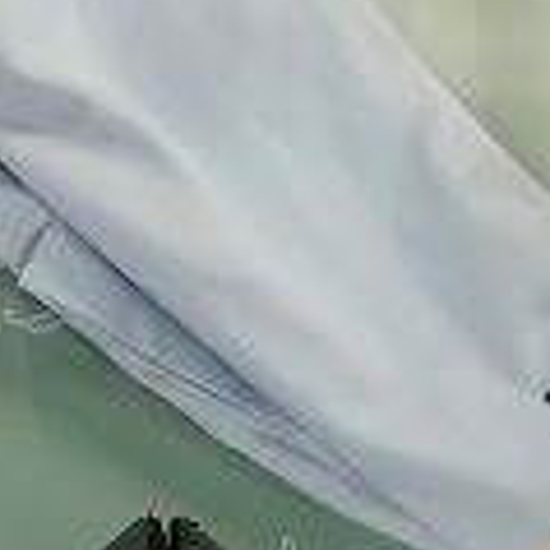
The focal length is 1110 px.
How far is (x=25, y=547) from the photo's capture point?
36.2 cm

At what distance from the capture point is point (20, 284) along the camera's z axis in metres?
0.373

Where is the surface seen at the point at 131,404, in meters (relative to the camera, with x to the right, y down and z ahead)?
(-0.051, 0.046, 0.394)

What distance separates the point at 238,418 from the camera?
40.0 cm

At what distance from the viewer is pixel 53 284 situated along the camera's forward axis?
37.7cm

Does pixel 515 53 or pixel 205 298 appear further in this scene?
pixel 515 53

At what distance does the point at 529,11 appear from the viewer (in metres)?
0.535

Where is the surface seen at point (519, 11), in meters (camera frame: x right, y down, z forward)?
(0.111, -0.119, 0.531)

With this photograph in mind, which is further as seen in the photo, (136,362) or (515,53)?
(515,53)

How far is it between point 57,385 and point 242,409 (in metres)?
0.066

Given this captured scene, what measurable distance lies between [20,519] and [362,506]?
0.420ft

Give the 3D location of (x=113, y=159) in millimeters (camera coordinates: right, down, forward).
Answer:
(-53, -38, 369)

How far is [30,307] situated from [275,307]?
0.276 ft

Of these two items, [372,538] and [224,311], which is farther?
[372,538]

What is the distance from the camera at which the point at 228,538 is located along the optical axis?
406mm

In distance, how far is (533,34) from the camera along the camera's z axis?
0.534 meters

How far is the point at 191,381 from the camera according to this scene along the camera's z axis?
39.3cm

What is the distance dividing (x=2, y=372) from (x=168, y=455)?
0.230 ft

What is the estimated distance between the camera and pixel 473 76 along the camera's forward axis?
0.510m

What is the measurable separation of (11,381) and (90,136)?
86mm

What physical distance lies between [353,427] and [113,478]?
0.283ft
